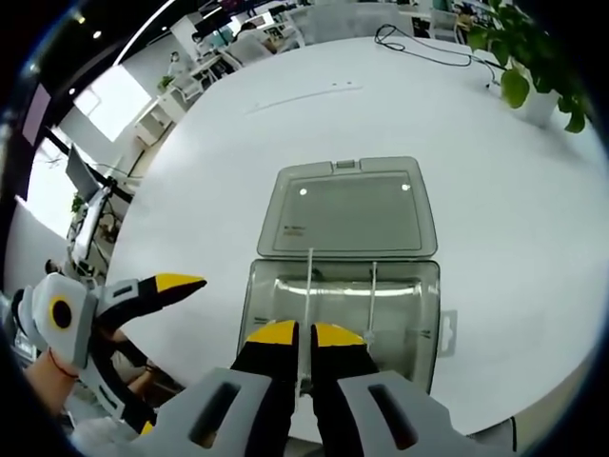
The straight-line distance between the surface at (x=310, y=248) and the surface at (x=422, y=258) is four inches.
Between the surface at (x=166, y=139) and the surface at (x=429, y=148), the distance is thirty-four inches.
The range from the camera to the surface at (x=166, y=139) is twenty-four inches.
Of the two, the surface at (x=310, y=248) and the surface at (x=429, y=148), the farther is the surface at (x=429, y=148).
Between the surface at (x=422, y=258) and the surface at (x=286, y=254), the one lying at greater depth is the surface at (x=286, y=254).
The direct distance between the surface at (x=286, y=254) and the surface at (x=454, y=181) works out to eight inches.
Measured from the camera, the surface at (x=454, y=181) is seven inches away.
The camera is separated from the surface at (x=369, y=91) by twelve inches.
